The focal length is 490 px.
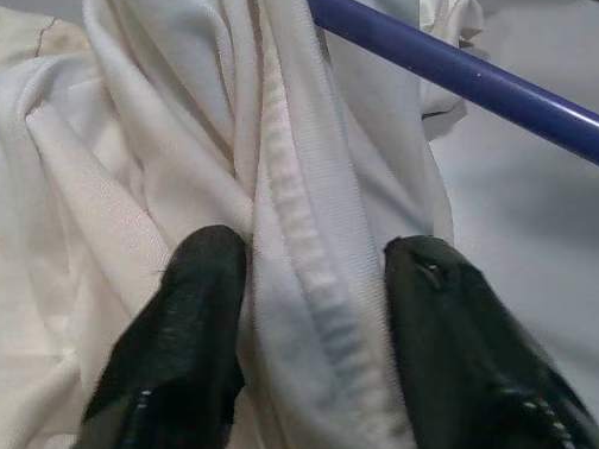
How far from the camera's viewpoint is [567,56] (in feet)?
0.769

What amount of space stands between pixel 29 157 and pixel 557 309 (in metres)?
0.179

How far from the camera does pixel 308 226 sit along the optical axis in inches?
3.68

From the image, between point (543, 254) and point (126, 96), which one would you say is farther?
point (543, 254)

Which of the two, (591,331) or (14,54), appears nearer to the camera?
(591,331)

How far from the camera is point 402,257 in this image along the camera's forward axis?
0.087m

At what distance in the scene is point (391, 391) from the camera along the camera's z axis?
3.33 inches

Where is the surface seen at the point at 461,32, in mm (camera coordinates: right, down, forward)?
(78, -94, 233)

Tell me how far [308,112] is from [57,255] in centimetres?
9.9

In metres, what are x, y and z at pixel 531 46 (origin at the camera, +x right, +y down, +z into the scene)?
(0.117, -0.090, 0.244)

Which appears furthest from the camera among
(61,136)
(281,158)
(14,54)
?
(14,54)

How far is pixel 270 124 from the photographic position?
0.101 meters

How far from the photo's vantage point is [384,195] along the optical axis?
12.6 cm

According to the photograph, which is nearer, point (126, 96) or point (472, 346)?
point (472, 346)

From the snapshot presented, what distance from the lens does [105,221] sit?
12.7 cm

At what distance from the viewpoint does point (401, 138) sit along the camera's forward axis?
12.9cm

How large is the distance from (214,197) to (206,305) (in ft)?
0.156

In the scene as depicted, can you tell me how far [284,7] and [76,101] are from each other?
0.088 metres

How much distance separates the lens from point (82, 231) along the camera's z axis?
130 mm

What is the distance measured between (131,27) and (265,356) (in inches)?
3.39

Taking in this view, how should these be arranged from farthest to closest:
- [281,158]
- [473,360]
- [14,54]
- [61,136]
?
[14,54], [61,136], [281,158], [473,360]

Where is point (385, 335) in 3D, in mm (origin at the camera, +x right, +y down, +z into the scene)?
(15, 20, 87)
